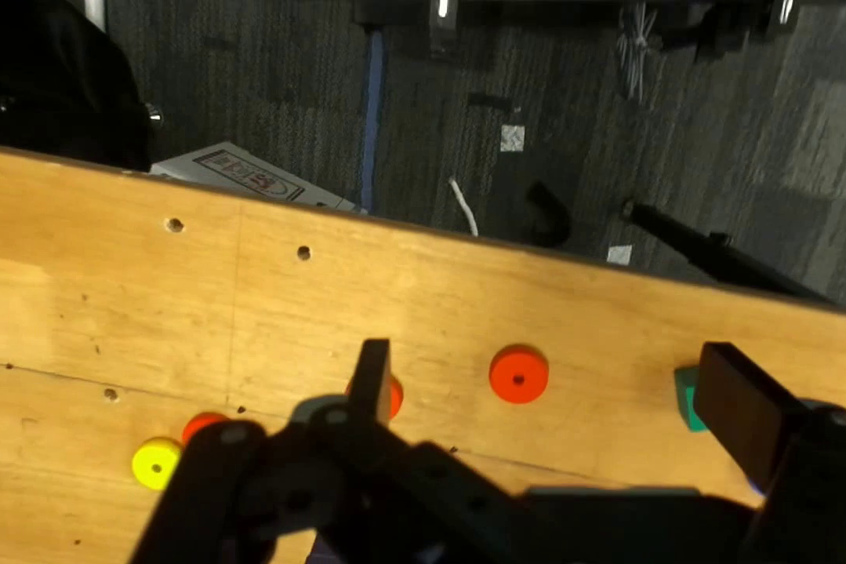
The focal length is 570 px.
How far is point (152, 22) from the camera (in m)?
1.183
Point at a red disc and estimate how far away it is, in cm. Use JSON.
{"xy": [517, 371], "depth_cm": 36.1}
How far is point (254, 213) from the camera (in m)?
0.348
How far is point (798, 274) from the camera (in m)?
1.272
